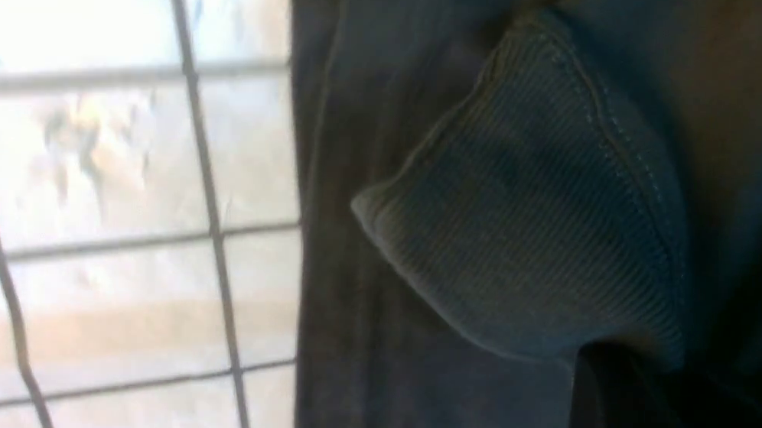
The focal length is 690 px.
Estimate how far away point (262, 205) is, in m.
0.16
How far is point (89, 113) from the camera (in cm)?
14.9
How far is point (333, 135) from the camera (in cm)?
15.0
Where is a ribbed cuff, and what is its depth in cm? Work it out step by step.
Position in the image: (534, 215)
Edges: (446, 114), (683, 352)
Span in pixels = √((683 − 446)² + (352 − 114)²) = 336 px
Real span ≈ 6.2 cm
Distance from the camera = focal length × real span / span in pixels = 690 × 6.2 / 336 = 12.7 cm
